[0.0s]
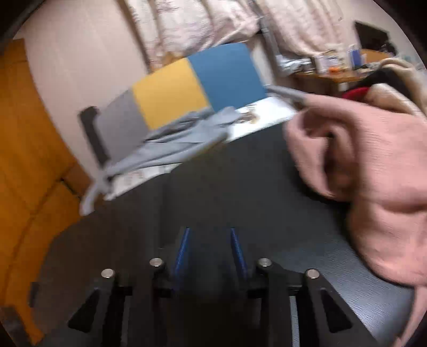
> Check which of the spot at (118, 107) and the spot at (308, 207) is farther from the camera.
spot at (118, 107)
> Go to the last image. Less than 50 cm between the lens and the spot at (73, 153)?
no
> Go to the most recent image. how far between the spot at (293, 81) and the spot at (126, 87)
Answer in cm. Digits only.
125.6
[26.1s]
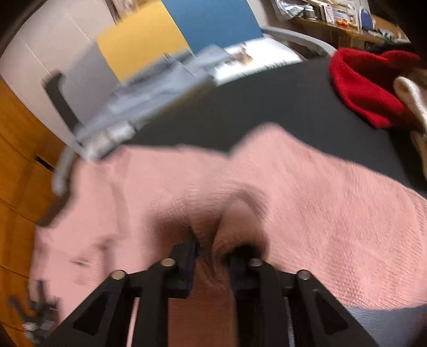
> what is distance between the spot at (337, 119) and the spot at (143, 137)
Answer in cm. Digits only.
33.2
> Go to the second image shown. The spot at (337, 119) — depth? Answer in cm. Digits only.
15.3
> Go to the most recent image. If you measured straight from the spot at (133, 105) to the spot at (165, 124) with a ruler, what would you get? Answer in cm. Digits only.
40.6
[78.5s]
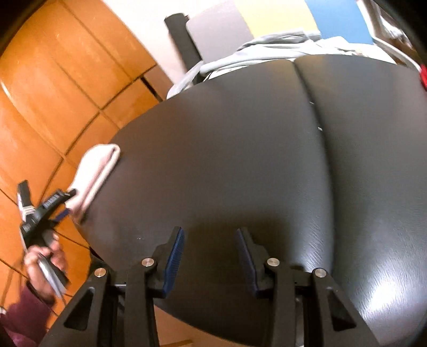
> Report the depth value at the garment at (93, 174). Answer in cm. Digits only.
40.5
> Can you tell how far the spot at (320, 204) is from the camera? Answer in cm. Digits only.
11.9
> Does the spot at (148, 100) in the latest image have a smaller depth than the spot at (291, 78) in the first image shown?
no
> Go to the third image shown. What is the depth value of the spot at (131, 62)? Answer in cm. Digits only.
94.9
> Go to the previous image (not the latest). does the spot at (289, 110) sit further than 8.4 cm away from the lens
yes
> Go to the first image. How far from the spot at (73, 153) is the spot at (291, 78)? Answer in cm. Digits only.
198.2
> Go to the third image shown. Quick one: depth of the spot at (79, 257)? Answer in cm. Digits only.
73.6
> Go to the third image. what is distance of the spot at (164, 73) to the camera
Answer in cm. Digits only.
123.1
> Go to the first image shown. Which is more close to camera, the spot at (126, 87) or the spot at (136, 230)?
spot at (136, 230)
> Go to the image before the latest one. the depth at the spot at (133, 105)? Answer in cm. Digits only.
55.0
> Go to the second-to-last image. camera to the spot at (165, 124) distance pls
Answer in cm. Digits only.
28.3
